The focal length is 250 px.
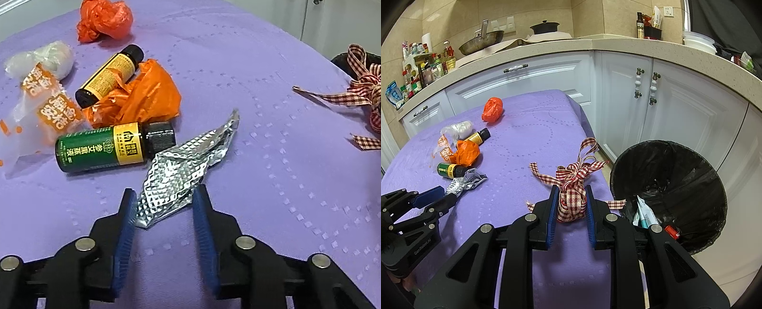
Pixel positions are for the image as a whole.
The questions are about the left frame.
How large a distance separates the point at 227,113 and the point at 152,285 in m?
0.12

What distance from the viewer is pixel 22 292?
57 mm

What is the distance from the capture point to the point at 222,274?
73 mm

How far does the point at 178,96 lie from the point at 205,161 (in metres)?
0.05

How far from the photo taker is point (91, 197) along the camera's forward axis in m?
0.14

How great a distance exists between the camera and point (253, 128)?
0.16 m

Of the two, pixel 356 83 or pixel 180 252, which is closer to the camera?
pixel 180 252

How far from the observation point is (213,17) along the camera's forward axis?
272mm

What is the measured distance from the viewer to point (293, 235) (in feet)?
0.39

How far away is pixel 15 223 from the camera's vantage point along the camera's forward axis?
124 millimetres

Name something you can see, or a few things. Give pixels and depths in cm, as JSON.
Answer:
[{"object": "foil wrapper", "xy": [186, 169], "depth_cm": 13.2}]

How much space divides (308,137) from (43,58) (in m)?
0.22

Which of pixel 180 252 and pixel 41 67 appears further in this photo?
pixel 41 67

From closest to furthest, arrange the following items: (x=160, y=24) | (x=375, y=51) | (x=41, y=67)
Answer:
(x=41, y=67)
(x=160, y=24)
(x=375, y=51)

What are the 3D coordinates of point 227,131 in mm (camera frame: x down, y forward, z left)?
(-13, 147, -21)

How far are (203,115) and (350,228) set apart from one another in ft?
0.39

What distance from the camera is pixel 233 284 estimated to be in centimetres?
6.9

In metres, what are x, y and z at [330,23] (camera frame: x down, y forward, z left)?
(-0.298, 0.476, -0.341)
